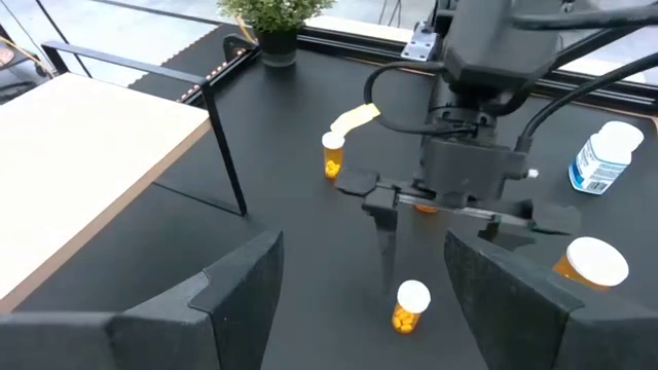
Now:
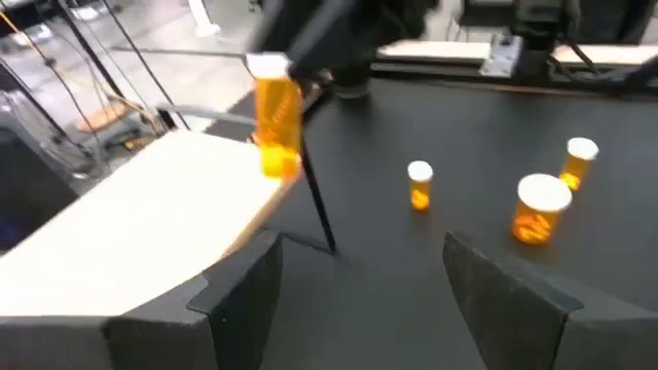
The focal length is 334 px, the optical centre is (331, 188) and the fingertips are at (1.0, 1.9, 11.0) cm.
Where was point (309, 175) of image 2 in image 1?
[218, 133]
